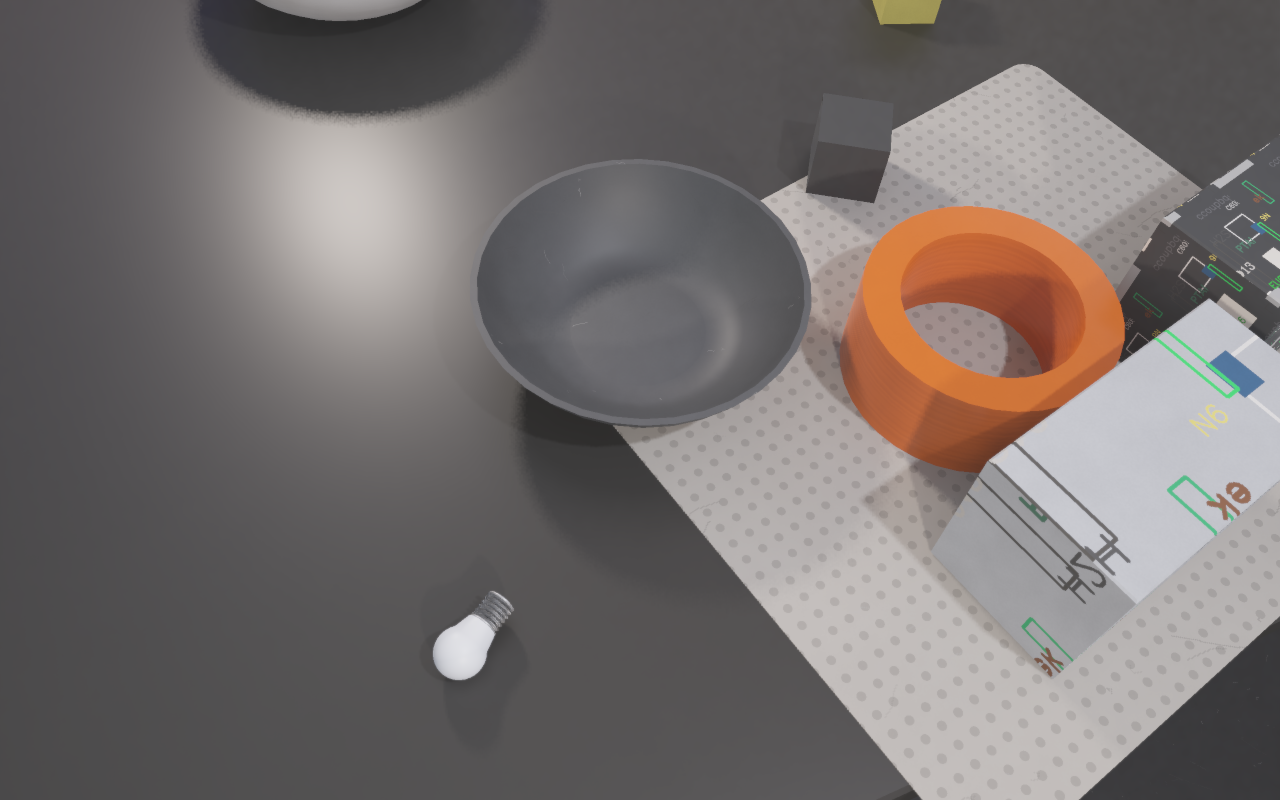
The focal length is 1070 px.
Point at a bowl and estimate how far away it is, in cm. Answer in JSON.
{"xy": [640, 292], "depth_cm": 49.0}
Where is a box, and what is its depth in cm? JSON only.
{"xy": [1120, 486], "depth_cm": 36.3}
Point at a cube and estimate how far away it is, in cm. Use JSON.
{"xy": [850, 148], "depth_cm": 50.7}
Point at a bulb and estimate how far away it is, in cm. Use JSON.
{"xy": [471, 638], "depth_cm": 38.3}
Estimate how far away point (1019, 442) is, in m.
0.371
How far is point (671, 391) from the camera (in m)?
0.461
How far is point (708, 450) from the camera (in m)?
0.450
